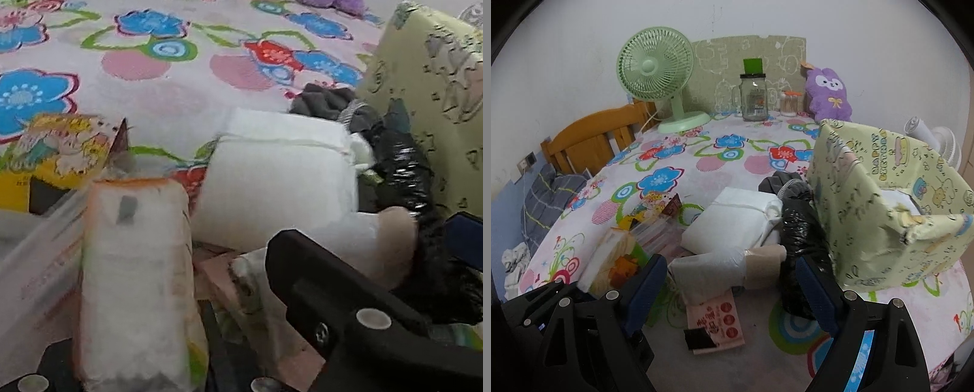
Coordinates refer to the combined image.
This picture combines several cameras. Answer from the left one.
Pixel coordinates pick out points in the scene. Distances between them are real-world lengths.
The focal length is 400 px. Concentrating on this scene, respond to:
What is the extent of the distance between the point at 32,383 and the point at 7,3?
0.46 meters

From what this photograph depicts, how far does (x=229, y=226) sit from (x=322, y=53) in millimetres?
287

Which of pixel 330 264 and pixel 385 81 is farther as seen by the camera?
pixel 385 81

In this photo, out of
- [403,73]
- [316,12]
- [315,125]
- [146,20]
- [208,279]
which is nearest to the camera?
[208,279]

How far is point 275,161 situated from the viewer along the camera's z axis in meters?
0.19

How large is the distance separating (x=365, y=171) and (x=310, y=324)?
13.0 cm

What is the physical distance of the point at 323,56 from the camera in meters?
0.38

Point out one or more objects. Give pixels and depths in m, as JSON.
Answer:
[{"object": "white tissue pack", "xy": [140, 298], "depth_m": 0.071}]

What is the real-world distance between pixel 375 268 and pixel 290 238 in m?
0.06

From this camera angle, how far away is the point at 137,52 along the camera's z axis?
12.09 inches

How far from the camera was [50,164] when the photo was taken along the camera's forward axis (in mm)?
157

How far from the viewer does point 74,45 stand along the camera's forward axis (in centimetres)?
30.1

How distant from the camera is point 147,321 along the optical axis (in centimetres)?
6.8

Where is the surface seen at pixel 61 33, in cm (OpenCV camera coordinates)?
(-15.7, -15.0, 31.7)

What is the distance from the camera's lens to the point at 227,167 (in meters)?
0.18

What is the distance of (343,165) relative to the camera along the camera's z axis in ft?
0.63

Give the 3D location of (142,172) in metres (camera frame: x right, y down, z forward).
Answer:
(-0.051, -0.012, 0.203)

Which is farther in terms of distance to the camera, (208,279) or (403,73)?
(403,73)
